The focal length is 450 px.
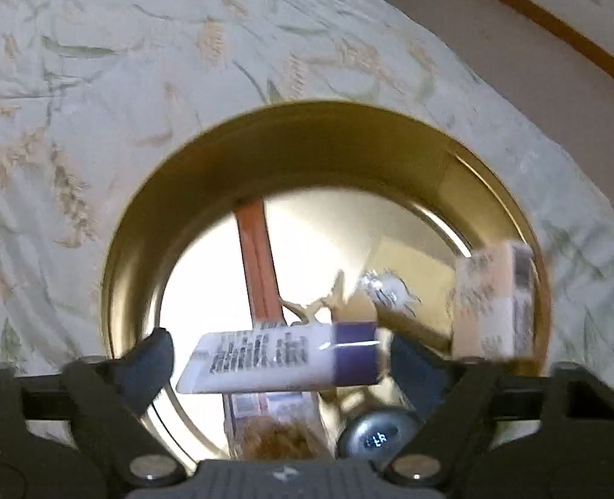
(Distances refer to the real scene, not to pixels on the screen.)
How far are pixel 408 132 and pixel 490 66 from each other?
1.445 m

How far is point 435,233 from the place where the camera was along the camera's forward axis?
35.6 cm

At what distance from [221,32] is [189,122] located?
150mm

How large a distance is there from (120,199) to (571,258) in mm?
391

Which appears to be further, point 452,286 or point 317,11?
point 317,11

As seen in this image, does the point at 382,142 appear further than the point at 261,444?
Yes

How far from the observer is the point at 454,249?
0.347 metres

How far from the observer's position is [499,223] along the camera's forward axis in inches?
11.83

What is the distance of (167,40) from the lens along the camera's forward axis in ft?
1.496

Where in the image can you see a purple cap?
(356, 354)

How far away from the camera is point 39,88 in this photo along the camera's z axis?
40.6 centimetres

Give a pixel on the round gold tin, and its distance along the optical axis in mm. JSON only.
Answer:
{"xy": [321, 126], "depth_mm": 335}

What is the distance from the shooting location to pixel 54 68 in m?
0.425

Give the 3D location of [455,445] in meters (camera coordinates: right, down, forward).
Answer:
(0.025, 0.033, 0.068)

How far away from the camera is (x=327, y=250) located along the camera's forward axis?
0.341 metres

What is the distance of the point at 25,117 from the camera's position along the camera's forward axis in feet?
1.251

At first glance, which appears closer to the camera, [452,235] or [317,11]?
[452,235]

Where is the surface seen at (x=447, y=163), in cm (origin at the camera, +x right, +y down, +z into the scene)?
(10.5, -6.4, 32.0)

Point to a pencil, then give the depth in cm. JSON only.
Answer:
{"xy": [257, 259], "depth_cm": 33.2}

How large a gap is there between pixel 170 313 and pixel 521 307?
0.233m
